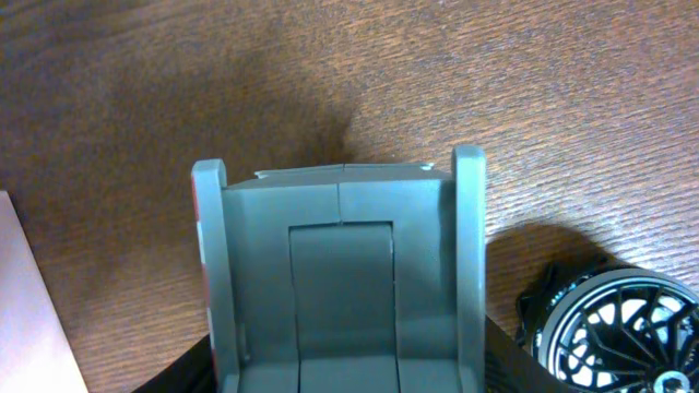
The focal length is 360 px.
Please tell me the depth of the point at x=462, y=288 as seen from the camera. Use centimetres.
6.8 centimeters
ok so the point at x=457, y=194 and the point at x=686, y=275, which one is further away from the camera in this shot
the point at x=686, y=275
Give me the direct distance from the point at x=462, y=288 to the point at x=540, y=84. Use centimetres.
8.4 centimeters
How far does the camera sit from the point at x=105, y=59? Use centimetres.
11.8 centimeters
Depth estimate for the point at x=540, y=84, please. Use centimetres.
11.6 centimeters
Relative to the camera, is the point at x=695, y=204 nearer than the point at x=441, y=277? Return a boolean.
false
